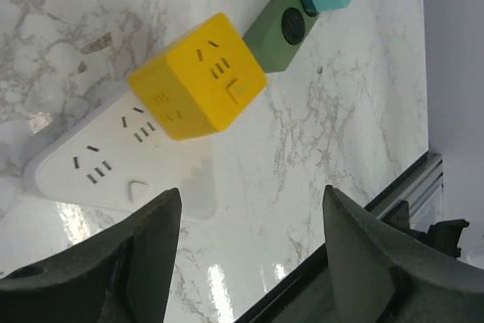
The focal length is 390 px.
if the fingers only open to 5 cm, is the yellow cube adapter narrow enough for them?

no

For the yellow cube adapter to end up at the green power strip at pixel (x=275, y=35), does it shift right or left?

right

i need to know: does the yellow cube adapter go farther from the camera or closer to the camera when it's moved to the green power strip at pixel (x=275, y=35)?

farther

